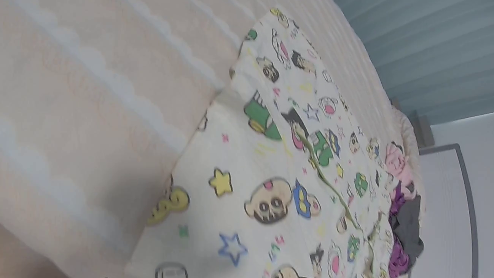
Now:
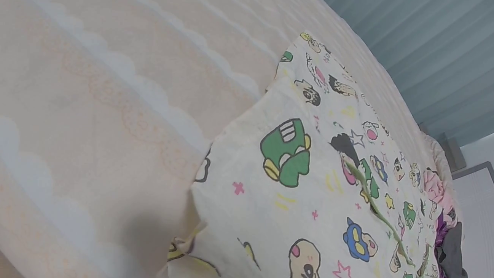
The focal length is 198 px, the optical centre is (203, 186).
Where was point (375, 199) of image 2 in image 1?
[323, 167]
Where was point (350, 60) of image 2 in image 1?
[321, 33]
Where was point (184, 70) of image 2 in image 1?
[148, 60]
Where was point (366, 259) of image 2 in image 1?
[307, 217]
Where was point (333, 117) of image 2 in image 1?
[290, 93]
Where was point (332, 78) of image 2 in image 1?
[295, 53]
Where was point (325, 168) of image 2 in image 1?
[271, 142]
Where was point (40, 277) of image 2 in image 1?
[45, 239]
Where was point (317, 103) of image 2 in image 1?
[274, 79]
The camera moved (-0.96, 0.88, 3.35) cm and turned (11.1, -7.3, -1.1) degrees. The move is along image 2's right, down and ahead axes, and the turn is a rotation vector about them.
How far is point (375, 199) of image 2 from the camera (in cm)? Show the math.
Same point in image 1: (323, 167)
Lens distortion: too large to triangulate
Estimated depth ≈ 17.9 cm
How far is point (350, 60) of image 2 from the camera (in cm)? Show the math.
Same point in image 1: (321, 33)
Lens distortion: too large to triangulate
Estimated depth ≈ 36.9 cm
